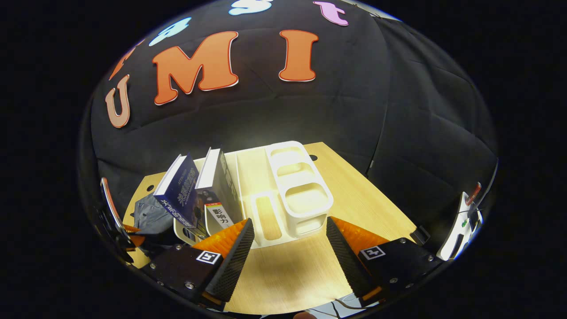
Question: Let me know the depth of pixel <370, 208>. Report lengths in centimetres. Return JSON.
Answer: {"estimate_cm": 37.6}

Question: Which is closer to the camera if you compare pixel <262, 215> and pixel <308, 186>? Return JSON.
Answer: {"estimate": "pixel <308, 186>"}

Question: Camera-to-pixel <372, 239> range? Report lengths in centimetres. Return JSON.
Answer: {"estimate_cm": 8.0}

